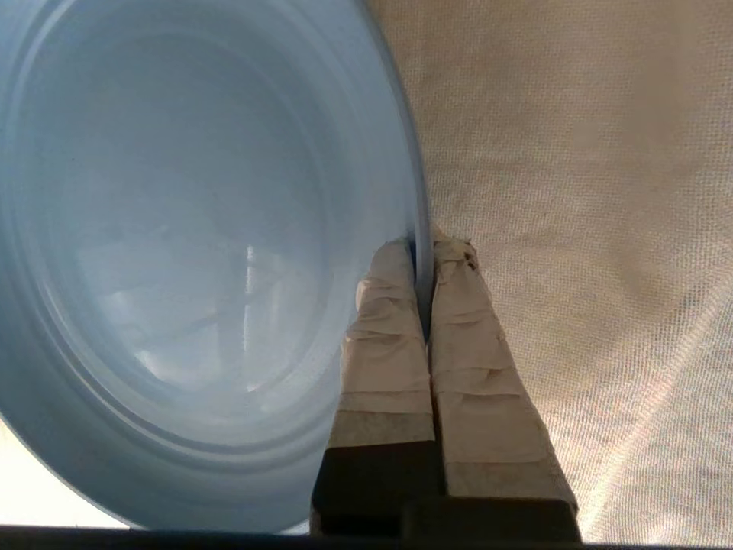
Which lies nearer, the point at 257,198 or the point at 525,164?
the point at 525,164

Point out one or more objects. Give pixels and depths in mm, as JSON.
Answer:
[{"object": "light blue plate", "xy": [141, 260], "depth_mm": 184}]

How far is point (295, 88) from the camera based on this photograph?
14.3 cm

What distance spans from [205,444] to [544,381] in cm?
12.9

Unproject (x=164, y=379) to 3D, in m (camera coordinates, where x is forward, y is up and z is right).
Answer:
(0.194, -0.041, -0.079)

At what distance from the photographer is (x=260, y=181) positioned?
0.158 metres

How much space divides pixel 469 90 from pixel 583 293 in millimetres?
56

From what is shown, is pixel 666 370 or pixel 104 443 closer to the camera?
pixel 666 370

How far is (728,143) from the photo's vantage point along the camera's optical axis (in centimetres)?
9.3

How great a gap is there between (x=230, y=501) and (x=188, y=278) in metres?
0.081

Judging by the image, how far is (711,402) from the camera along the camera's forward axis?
0.111 metres

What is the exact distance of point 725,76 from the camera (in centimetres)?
9.1

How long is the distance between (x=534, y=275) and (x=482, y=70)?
50mm

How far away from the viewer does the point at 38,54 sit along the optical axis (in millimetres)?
169

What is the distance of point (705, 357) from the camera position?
108 millimetres

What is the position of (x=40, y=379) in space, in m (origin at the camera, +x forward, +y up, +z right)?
(0.194, -0.041, -0.128)

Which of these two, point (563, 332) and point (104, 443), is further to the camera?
point (104, 443)

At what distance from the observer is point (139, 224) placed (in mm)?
180
